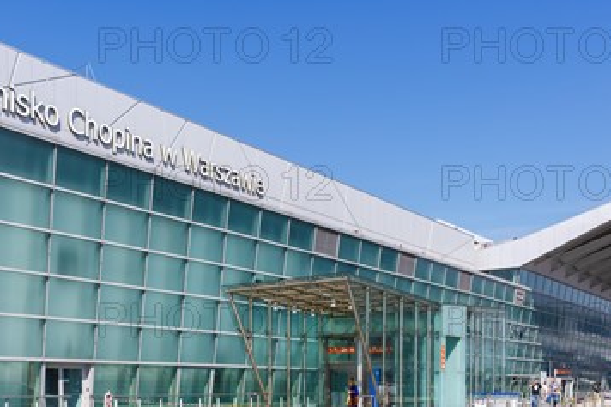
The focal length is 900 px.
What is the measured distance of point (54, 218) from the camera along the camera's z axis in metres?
29.5

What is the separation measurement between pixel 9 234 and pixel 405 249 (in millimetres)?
27214

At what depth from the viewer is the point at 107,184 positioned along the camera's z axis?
31.4m

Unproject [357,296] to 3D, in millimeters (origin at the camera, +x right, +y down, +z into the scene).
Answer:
(1904, 3385, 32748)

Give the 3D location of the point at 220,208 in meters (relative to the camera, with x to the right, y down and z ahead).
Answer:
(-3.51, 0.22, 36.95)

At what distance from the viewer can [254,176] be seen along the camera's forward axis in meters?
38.7

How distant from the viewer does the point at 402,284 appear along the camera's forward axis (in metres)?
49.9

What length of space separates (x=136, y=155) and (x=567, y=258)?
47.7m

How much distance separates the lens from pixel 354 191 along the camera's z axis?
45.9m

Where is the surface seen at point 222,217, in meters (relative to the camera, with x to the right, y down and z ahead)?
(-3.45, 0.57, 37.01)

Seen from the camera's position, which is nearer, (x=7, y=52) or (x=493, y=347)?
(x=7, y=52)

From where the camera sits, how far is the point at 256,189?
38.8 meters

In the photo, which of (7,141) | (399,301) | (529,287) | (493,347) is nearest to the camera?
(7,141)

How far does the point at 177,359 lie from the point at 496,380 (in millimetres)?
30129

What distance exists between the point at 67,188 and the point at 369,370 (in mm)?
12157

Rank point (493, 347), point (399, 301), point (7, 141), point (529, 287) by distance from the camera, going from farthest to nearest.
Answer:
1. point (529, 287)
2. point (493, 347)
3. point (399, 301)
4. point (7, 141)

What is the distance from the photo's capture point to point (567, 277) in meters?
75.8

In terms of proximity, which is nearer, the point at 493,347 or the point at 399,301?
the point at 399,301

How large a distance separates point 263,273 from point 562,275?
4215cm

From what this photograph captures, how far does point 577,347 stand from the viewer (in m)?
79.2

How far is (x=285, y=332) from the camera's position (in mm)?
40781

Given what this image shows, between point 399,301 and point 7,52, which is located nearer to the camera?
point 7,52

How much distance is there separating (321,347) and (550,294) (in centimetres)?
3674
